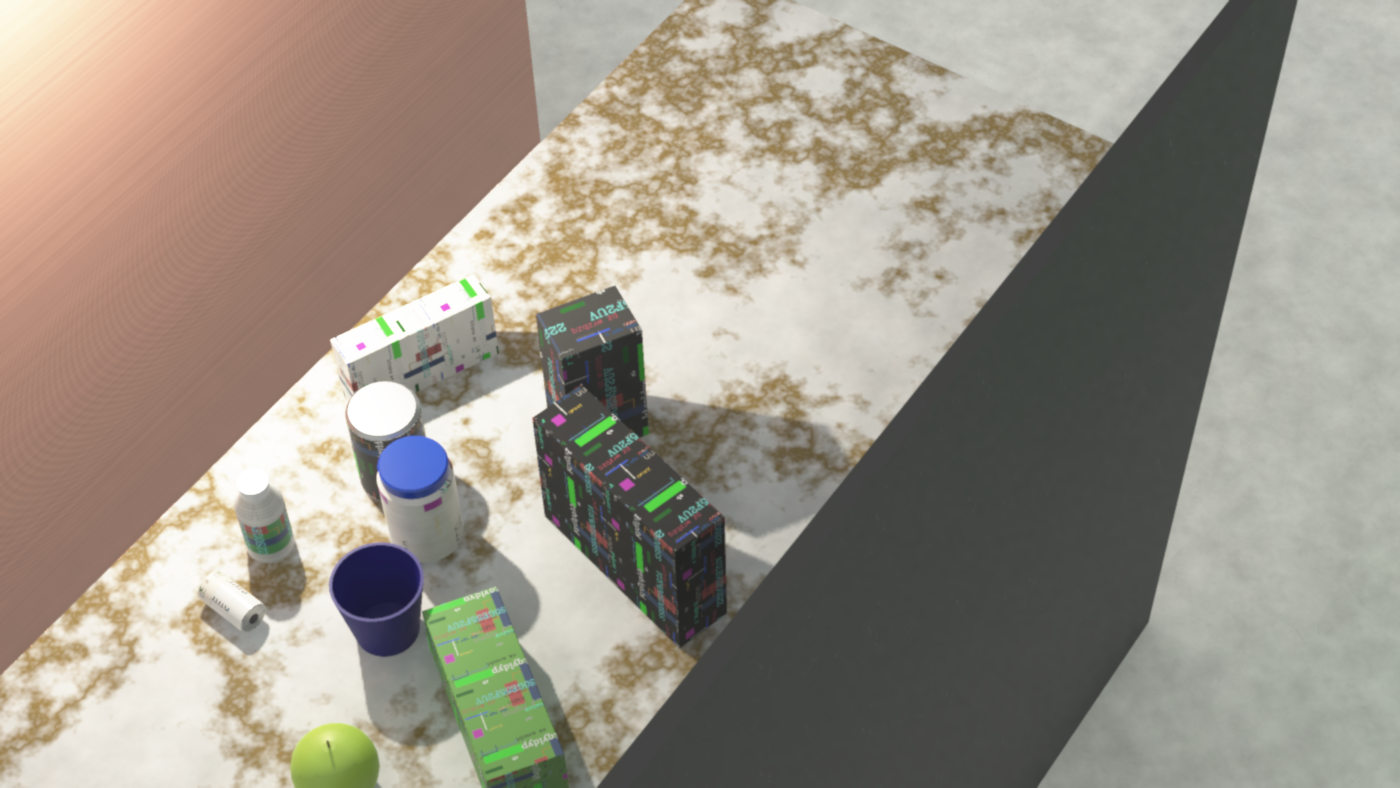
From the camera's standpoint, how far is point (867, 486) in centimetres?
185.0

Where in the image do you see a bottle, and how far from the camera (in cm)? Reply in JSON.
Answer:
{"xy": [263, 517], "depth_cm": 223.2}

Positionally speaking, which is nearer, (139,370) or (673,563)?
(673,563)

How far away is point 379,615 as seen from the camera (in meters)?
2.243

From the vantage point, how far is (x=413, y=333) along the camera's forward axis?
2350mm

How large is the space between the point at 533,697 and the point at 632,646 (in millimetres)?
145

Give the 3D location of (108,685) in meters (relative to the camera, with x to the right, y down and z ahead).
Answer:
(-0.565, 0.278, 2.205)

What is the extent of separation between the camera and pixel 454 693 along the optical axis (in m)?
2.112

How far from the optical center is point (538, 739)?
2081 millimetres

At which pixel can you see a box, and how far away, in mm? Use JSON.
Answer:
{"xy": [494, 694], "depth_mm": 2111}

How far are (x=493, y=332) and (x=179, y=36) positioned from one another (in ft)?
1.641

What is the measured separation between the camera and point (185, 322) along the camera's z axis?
2793 mm

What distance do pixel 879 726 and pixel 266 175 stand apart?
3.533 feet

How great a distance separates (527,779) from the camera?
2.079 meters

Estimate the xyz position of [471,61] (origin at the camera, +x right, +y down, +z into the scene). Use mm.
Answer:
(-305, -444, 3080)

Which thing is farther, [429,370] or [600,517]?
[429,370]

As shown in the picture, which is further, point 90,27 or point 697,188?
point 697,188

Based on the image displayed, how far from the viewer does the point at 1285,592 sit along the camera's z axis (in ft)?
10.752

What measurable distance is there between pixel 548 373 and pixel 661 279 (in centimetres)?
25.3
